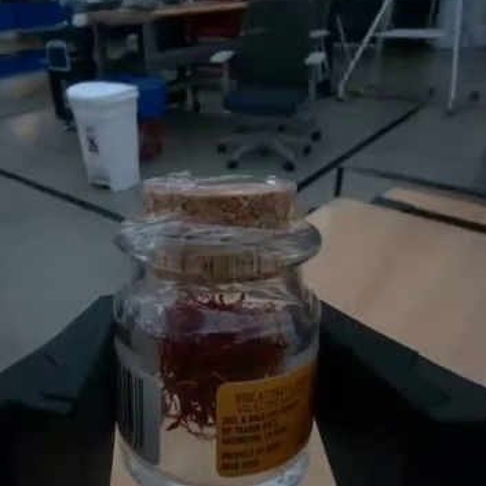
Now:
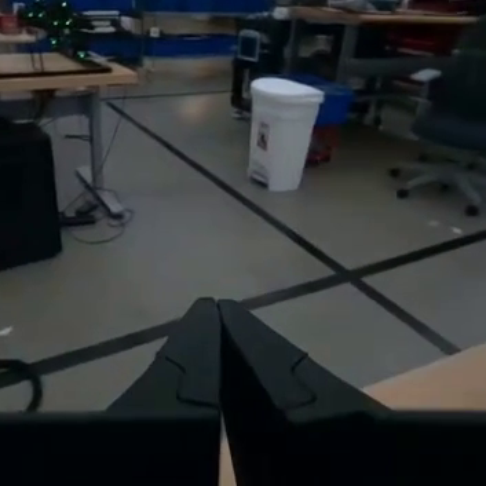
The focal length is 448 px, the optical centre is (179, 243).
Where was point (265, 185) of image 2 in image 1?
[107, 187]
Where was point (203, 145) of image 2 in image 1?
[37, 162]
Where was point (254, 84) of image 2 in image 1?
[69, 92]
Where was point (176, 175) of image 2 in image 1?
[16, 199]
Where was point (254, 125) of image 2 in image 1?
[81, 132]
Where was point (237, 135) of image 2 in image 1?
[70, 146]
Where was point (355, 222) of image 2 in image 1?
hidden
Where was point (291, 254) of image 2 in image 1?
hidden
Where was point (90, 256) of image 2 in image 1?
out of view
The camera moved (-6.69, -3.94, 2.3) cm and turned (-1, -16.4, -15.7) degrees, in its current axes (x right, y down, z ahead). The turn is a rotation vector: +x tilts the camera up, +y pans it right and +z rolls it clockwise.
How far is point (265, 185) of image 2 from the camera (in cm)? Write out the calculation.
Match in image 1: (107, 187)
Lens distortion: small
With the camera's turn undone = (107, 187) rotated by (1, 16.4, 15.7) degrees = (254, 179)
Disparity in x = 254 - 265 = -11 px
Pixels from centre = 254 - 179 = 75 px
Depth = (focal length * move right - pixels from centre * move ahead) / disparity = (448 * (-6.69) - 75 * 2.3) / (-11) = (-2997.12 - 172.5) / (-11) = -3169.62 / (-11) = 288.1 cm
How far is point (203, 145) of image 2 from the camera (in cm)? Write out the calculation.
Match in image 1: (37, 162)
Lens distortion: small
With the camera's turn undone = (37, 162) rotated by (1, 16.4, 15.7) degrees = (195, 140)
Disparity in x = 195 - 203 = -8 px, too small to triangulate
Depth ~ 347.6 cm
